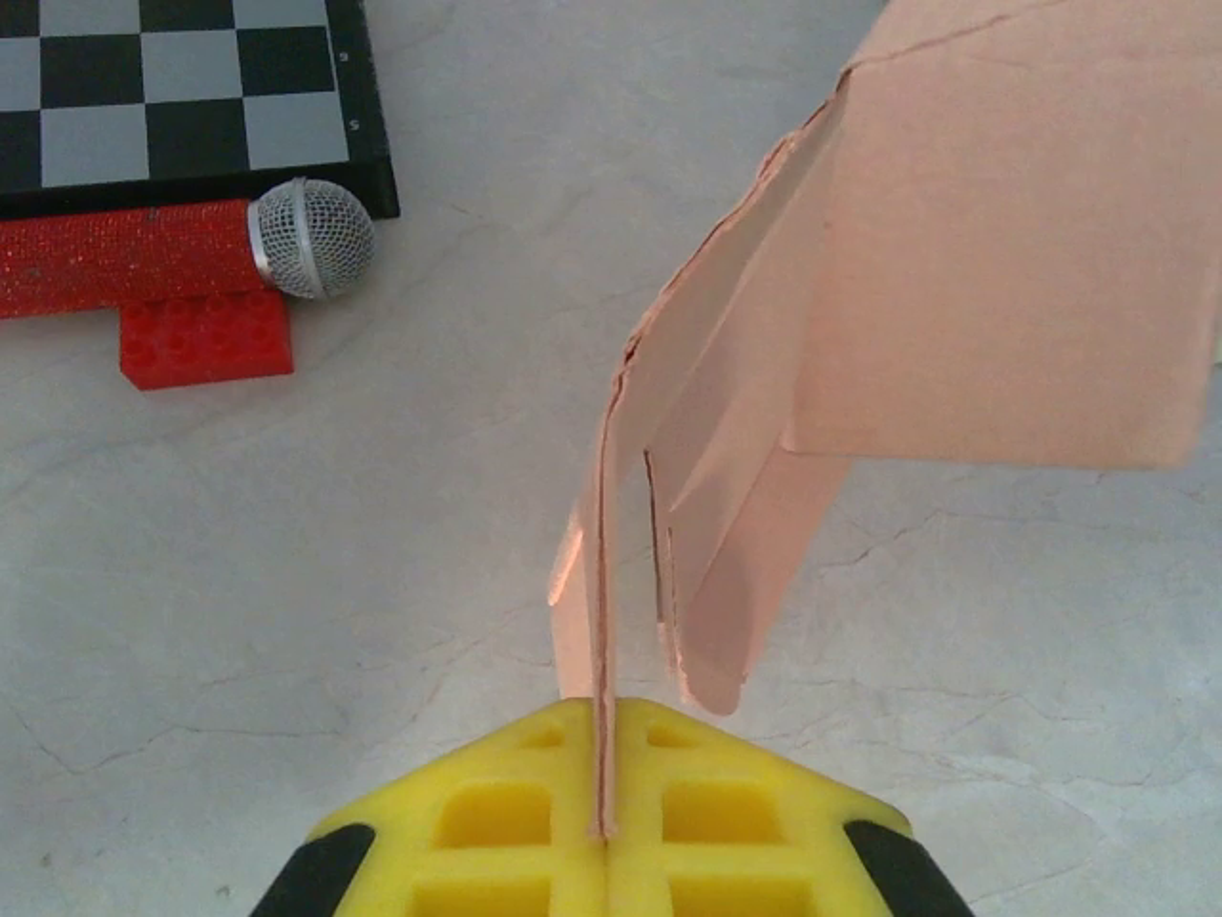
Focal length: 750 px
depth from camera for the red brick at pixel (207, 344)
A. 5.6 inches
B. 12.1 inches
B
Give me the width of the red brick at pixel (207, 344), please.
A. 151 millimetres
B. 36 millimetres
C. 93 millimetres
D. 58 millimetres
B
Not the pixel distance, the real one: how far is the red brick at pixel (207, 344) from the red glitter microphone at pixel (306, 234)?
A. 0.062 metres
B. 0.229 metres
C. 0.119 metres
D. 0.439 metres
A
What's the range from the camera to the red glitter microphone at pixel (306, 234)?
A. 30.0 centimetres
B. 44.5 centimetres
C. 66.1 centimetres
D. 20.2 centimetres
A
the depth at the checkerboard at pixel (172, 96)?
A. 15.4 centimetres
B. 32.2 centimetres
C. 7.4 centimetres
B
